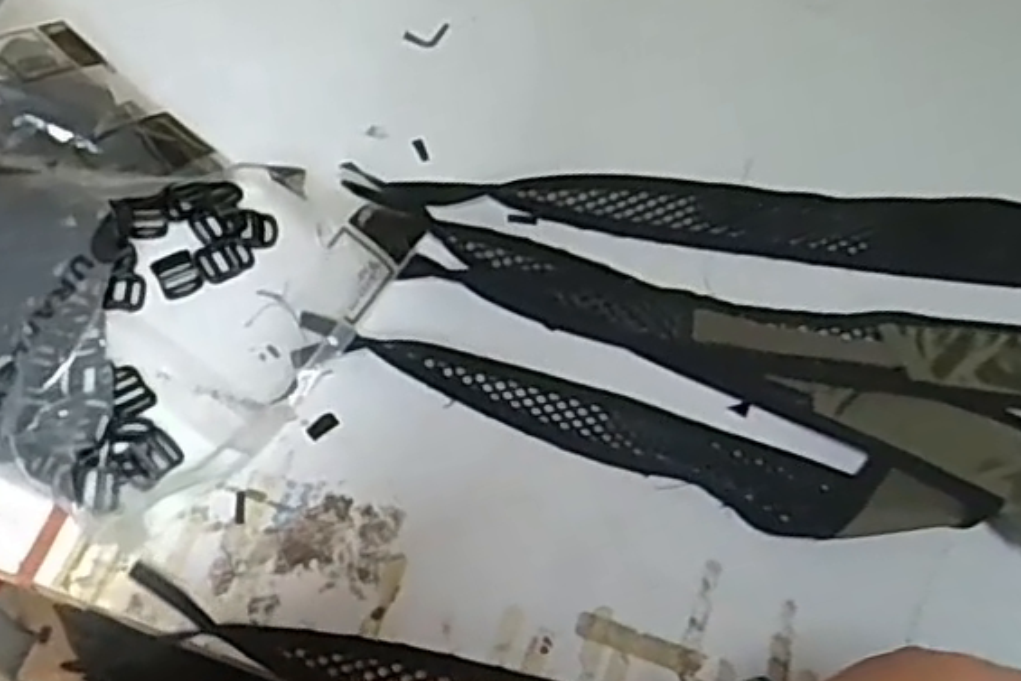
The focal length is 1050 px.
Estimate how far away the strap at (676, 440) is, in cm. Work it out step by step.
Edges: (347, 352), (996, 498)
Real size: about 39.3 cm
Size in pixels = sqrt((996 - 347)^2 + (498 - 352)^2) = 665 px
Depth = focal length * real size / size in pixels = 1050 * 39.3 / 665 = 62.1 cm
